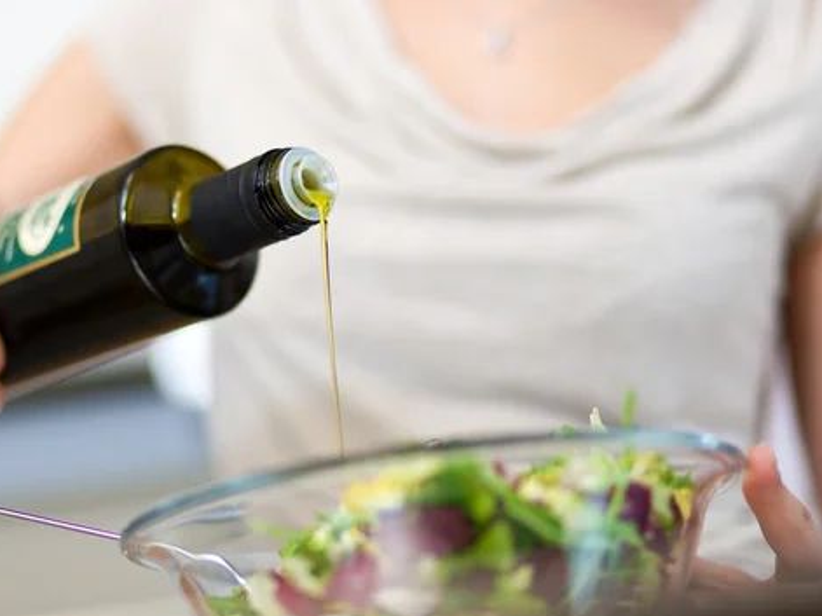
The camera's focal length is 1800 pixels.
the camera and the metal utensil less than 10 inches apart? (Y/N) N.
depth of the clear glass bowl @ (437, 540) 27.0 inches.
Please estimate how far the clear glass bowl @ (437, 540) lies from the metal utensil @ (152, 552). 5.3 inches.
